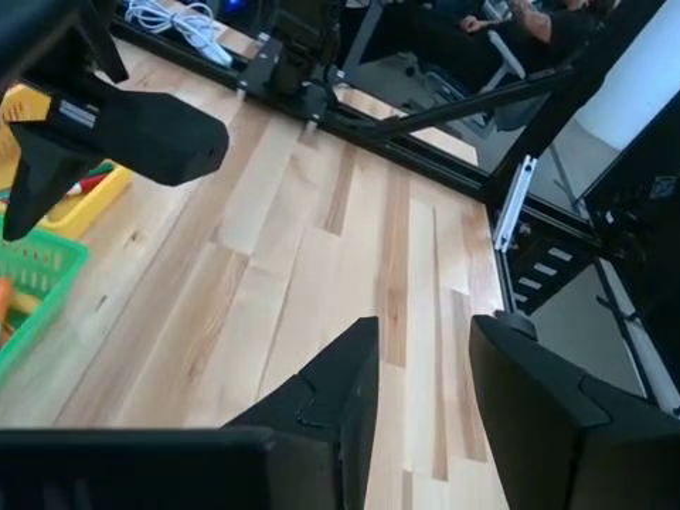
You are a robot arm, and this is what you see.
**Question:** Please estimate how far the green tray at x=41, y=261 lies ahead of the gripper tips along its pointing axis.
A. 103 mm B. 208 mm
**Answer:** B

**Question:** How far across, left or right, is the green tray at x=41, y=261 from the jaws?
A. right 258 mm B. left 258 mm
**Answer:** B

**Question:** How far should I advance the hand so its fingertips are level with the yellow tray at x=74, y=213?
A. 73 mm B. 130 mm C. 230 mm D. 408 mm
**Answer:** C

**Question:** Should the hand be moved left or right to match up with the yellow tray at x=74, y=213?
A. left B. right
**Answer:** A

